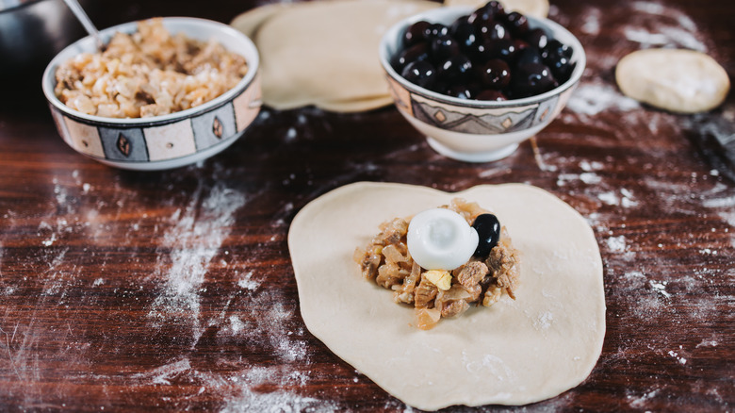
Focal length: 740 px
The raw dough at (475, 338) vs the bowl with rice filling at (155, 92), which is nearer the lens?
the raw dough

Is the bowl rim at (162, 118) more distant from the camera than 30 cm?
yes

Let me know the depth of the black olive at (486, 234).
41.6 cm

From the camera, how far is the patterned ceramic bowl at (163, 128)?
46.1 cm

